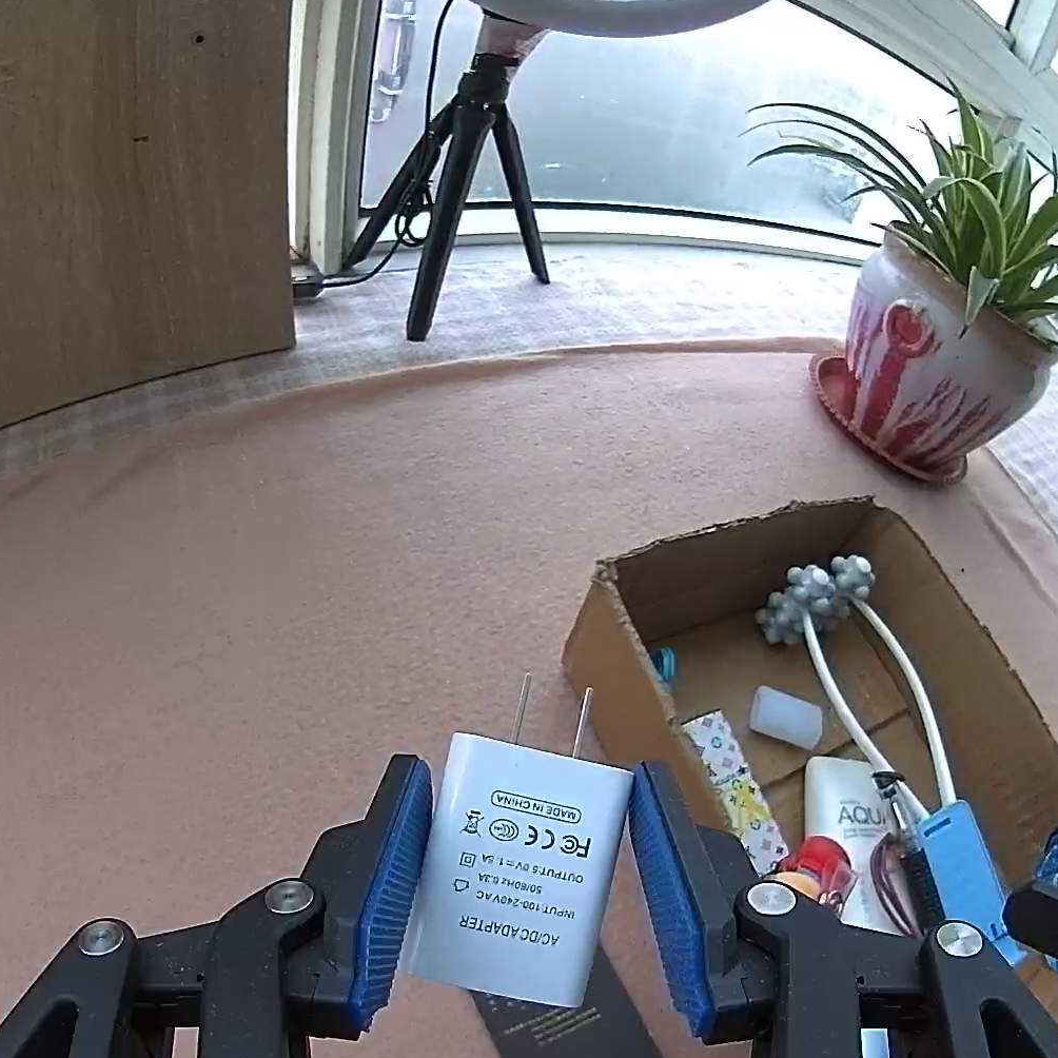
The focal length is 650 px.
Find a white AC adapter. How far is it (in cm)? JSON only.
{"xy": [516, 885], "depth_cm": 10.3}
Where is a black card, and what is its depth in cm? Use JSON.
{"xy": [580, 1054], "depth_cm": 17.9}
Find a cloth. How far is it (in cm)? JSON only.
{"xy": [105, 674], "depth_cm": 22.4}
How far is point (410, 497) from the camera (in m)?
0.308
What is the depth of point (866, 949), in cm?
6.7
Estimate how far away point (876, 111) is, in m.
0.551
